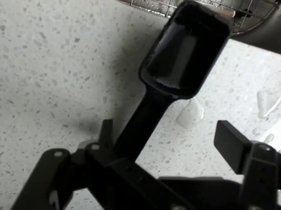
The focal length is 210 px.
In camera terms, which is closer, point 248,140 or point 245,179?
point 245,179

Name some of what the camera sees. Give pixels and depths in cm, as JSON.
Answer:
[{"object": "pale tabletop", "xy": [8, 87], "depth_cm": 14.1}, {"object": "black ladle", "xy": [185, 58], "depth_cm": 13.6}]

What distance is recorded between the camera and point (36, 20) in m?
0.13

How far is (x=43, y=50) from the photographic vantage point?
138 millimetres

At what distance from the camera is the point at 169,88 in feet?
0.46

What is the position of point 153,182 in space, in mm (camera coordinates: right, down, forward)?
(5, 30, 84)

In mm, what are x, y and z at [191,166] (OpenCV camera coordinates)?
(47, 57, 202)

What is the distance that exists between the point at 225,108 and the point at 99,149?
0.12 metres

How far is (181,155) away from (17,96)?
0.468ft

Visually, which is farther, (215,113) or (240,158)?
(215,113)

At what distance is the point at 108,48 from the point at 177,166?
12.2 cm

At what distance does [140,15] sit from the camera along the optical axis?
14.4 centimetres

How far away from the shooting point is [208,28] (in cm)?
13.1

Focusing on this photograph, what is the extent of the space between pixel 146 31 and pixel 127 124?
0.221 ft

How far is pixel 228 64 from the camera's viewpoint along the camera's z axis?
0.17 m

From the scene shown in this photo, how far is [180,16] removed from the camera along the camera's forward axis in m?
0.12

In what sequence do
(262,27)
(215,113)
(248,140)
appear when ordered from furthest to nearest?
(262,27), (215,113), (248,140)

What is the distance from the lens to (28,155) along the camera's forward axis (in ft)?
0.53
